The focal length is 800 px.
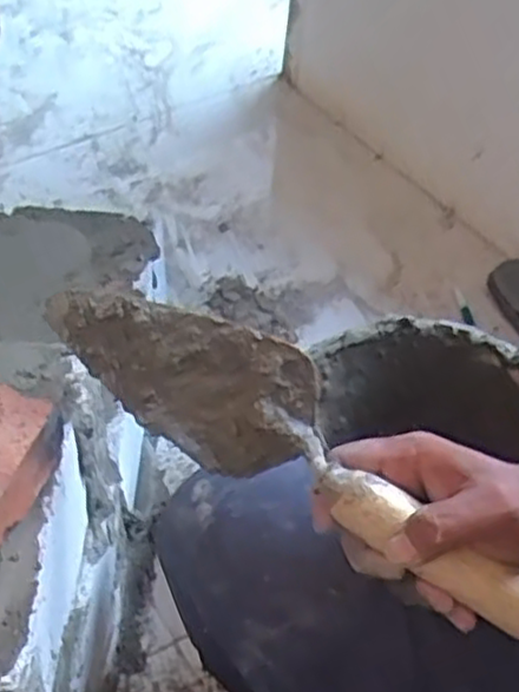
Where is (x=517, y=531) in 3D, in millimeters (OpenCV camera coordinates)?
(126, 93, 407)

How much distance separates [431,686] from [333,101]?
1.063m

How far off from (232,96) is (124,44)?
0.221 m

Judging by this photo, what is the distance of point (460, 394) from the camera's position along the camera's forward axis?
2.828 ft

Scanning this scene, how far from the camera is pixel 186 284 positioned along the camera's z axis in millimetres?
1078

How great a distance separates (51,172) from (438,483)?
3.104 ft

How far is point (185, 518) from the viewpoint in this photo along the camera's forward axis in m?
0.544

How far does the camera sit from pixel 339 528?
0.445 metres

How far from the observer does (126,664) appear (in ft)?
2.315

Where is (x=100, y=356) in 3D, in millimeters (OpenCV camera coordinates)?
(-92, 7, 462)

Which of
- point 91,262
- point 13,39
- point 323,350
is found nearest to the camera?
point 323,350

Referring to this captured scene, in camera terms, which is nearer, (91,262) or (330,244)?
(91,262)

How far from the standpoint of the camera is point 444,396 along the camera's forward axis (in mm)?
859

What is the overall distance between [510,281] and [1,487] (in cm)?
82.3

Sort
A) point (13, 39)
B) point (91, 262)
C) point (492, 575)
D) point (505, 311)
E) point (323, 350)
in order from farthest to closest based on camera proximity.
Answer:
point (13, 39)
point (505, 311)
point (91, 262)
point (323, 350)
point (492, 575)

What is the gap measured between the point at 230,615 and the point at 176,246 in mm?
700

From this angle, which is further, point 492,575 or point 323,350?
point 323,350

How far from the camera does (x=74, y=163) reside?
122.9cm

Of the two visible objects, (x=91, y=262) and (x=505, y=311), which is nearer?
(x=91, y=262)

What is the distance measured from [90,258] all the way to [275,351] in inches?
18.43

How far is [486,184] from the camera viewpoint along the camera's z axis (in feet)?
3.718

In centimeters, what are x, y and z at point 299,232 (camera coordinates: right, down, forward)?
(5.0, -15.0, 116.6)

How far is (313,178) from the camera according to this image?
126.0 centimetres
